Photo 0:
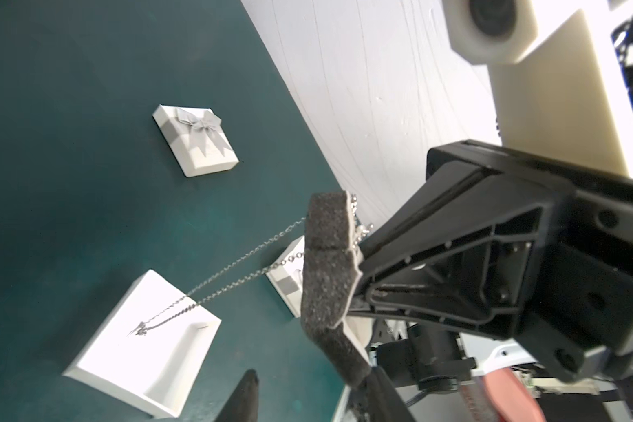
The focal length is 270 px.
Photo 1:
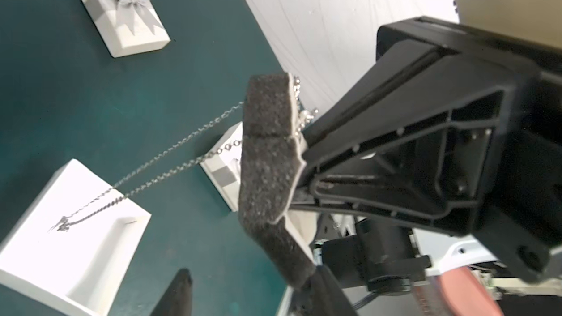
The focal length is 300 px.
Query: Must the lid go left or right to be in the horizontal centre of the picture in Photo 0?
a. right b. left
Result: a
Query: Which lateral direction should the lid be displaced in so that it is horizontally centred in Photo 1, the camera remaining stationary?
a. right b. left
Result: a
